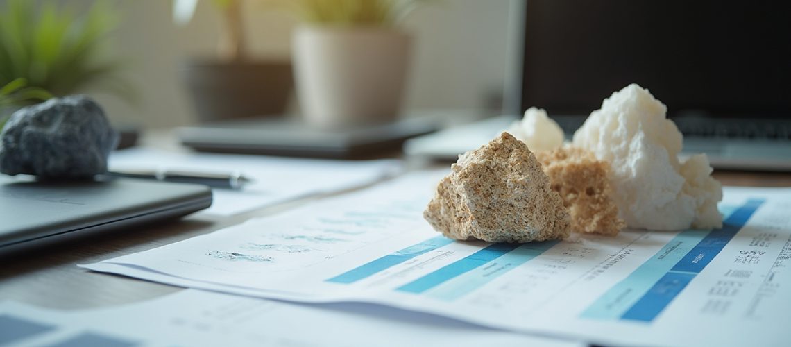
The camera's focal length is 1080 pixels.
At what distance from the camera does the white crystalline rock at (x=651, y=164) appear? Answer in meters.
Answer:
0.724 meters.
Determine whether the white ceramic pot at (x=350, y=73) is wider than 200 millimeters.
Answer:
No.
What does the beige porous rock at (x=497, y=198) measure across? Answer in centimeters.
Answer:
Approximately 8.0 centimeters.
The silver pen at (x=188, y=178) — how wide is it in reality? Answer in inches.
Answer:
Around 0.4 inches across.
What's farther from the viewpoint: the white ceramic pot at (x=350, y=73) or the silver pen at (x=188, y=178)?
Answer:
The white ceramic pot, I'd say.
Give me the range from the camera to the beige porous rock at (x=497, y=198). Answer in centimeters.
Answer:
About 68.4 centimeters.
